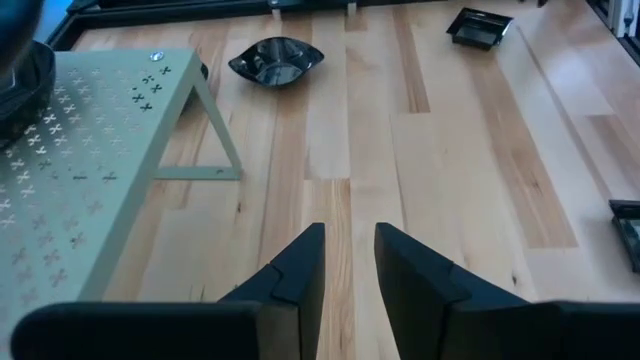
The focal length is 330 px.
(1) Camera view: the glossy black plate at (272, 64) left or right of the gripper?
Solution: Left
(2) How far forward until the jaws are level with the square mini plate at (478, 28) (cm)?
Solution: 34.2 cm
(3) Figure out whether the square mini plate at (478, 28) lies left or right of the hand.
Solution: Right
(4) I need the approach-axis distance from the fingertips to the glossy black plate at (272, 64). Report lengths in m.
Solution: 0.306 m
